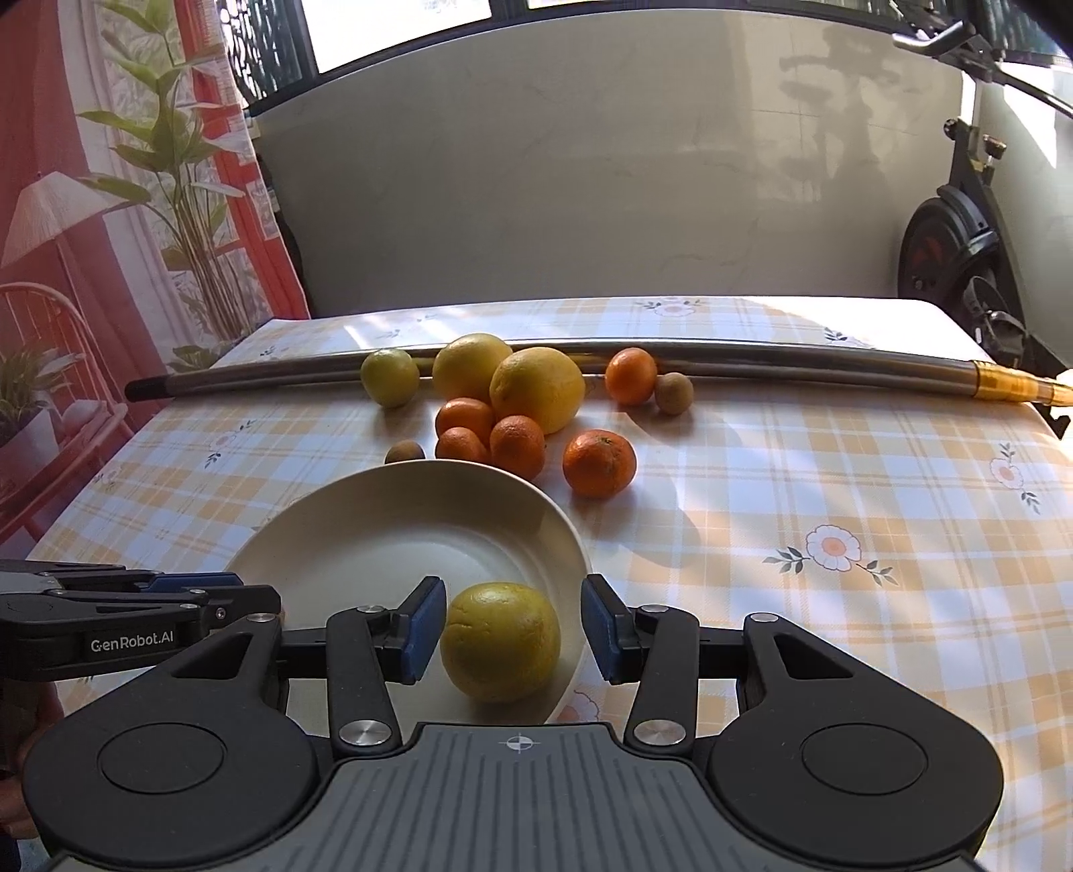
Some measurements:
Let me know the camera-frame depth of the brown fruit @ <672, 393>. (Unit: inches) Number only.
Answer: 12.7
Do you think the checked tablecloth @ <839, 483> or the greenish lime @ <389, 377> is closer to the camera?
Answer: checked tablecloth
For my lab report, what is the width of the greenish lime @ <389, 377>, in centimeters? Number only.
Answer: 4.7
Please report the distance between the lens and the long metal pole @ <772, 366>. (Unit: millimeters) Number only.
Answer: 329
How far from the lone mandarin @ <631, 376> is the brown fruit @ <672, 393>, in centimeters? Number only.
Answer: 3.1
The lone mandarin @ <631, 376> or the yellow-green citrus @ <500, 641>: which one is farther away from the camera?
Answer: lone mandarin
